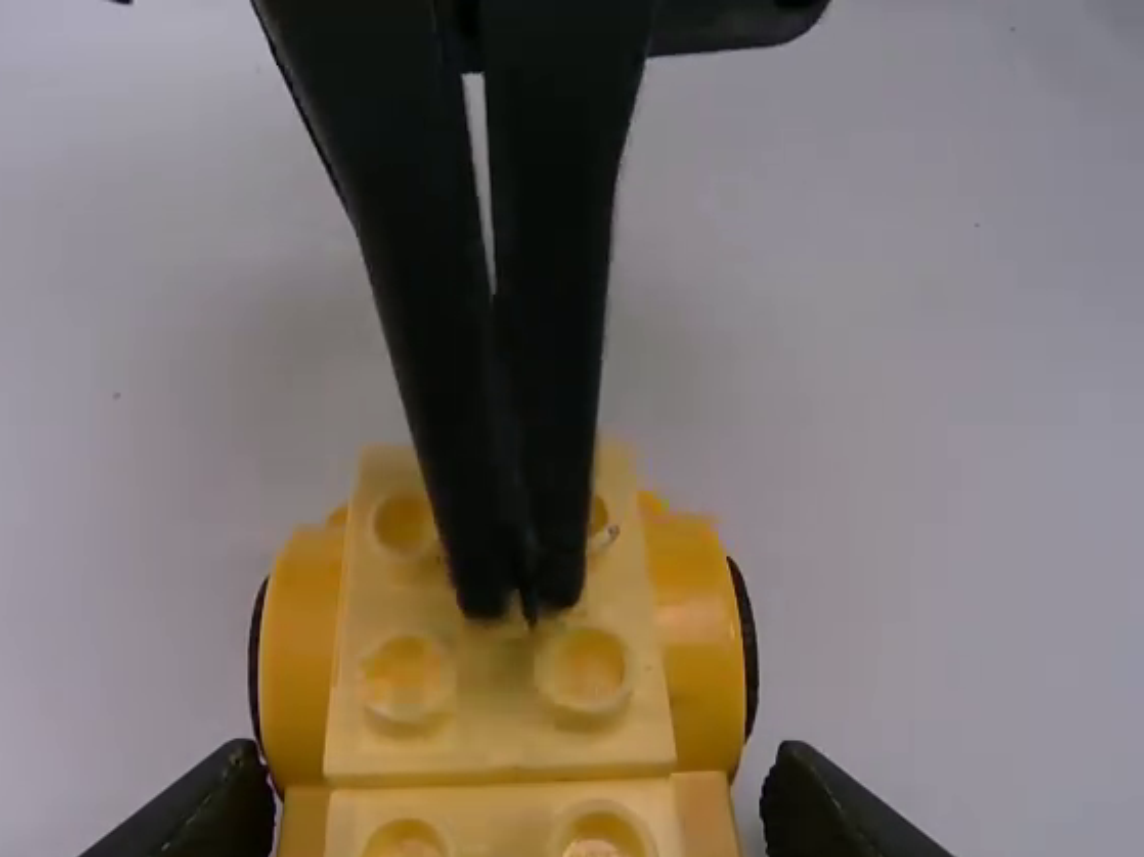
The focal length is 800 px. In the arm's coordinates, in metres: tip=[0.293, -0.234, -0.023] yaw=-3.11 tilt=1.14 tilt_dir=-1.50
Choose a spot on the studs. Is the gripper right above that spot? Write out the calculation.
Studs: pixel (586, 667)
Spot straight below the gripper: (510, 788)
Gap right in the picture ~ 0.010 m
Gap up in the picture ~ 0.004 m
Picture right, in the arm's axes = (cos(yaw), sin(yaw)) = (cos(-3.11), sin(-3.11)) = (-1.000, -0.032)
Picture up, in the arm's axes = (-sin(yaw), cos(yaw)) = (0.032, -1.000)
Move = gap right * picture right + gap up * picture up = 0.010 * (-1.000, -0.032) + 0.004 * (0.032, -1.000) = (-0.010, -0.004) m
New position = tip + move = (0.293, -0.234) + (-0.010, -0.004) = (0.283, -0.238) m
Length of the move = sqrt((-0.010)**2 + (-0.004)**2) = 0.011 m
Lined up (within 0.02 m)? 0.011 < 0.02, so yes
